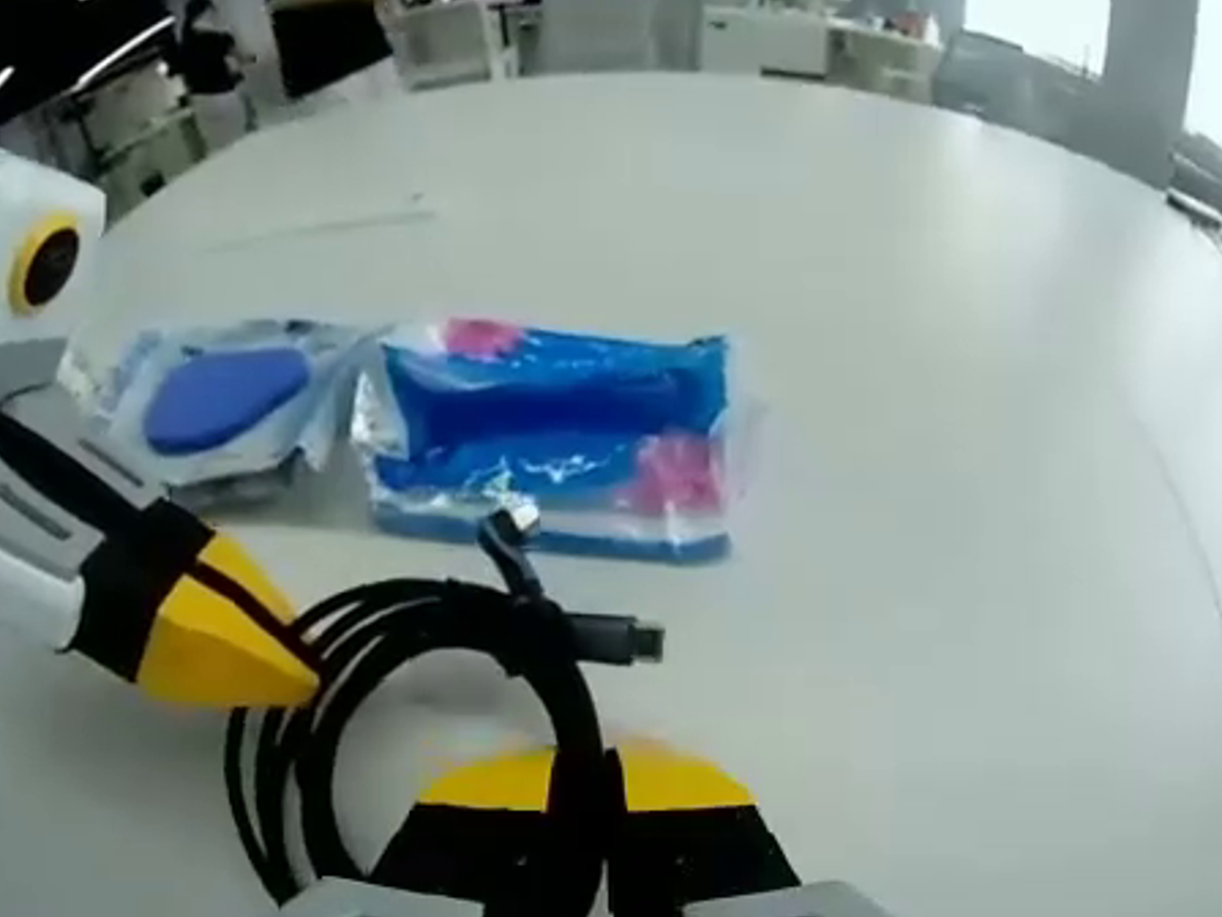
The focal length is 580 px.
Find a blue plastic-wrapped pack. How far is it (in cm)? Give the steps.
Pixel: (481, 416)
Edges: (352, 425), (727, 451)
Span in pixels = √((727 - 352)² + (451 - 425)²) = 376 px
Physical span ≈ 13.3 cm
Depth = focal length · physical span / span in pixels = 580 · 13.3 / 376 = 20.5 cm
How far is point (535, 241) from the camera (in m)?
0.334
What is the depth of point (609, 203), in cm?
36.6
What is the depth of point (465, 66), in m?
2.031
